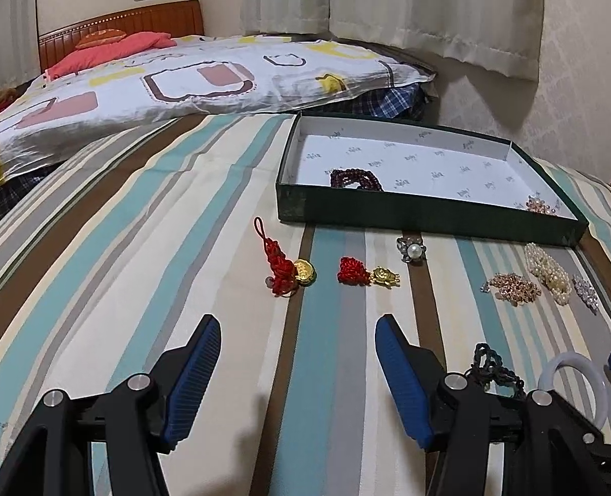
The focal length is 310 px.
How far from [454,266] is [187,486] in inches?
9.18

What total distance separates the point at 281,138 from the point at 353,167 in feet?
0.396

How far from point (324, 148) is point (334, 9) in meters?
1.128

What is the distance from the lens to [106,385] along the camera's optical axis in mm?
140

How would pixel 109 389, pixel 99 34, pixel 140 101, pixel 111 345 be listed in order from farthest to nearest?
pixel 99 34 > pixel 140 101 > pixel 111 345 > pixel 109 389

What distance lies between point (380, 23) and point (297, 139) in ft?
2.916

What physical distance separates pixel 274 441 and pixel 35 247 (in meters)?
0.289

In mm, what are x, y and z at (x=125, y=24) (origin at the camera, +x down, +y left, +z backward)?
(-1753, 1402, -1661)

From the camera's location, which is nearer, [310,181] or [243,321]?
[243,321]

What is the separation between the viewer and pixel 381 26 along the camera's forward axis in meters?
0.895

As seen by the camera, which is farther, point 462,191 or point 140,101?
point 140,101

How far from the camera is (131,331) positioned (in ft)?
0.562

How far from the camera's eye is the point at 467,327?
0.603 ft

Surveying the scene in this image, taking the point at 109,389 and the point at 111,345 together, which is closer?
the point at 109,389

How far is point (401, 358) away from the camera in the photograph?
0.297ft

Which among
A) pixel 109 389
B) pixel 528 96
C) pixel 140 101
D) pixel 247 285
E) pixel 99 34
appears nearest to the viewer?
pixel 109 389

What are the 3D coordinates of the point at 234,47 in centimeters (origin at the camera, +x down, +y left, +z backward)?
(-81.0, 28.2, -104.6)

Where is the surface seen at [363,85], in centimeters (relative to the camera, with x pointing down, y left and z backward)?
(-46.6, -16.8, -80.0)

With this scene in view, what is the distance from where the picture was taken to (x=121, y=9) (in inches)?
63.03

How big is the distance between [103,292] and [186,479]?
14.6 cm

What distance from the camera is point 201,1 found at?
1.943 meters

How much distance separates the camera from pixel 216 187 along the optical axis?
30.0 cm

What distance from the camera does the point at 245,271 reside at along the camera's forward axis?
217mm
